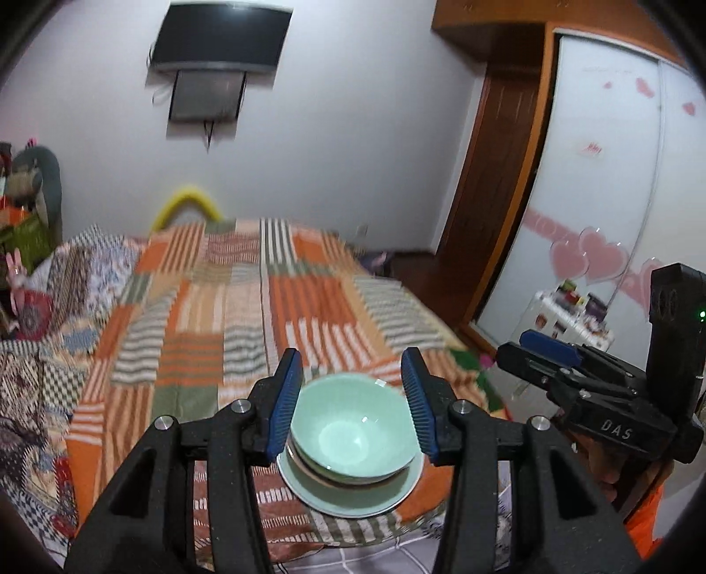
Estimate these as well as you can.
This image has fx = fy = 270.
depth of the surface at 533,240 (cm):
116.1
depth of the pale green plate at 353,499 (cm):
23.9
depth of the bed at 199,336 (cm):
41.8
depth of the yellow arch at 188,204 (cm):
132.0
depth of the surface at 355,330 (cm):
51.4
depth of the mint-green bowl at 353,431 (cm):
29.6
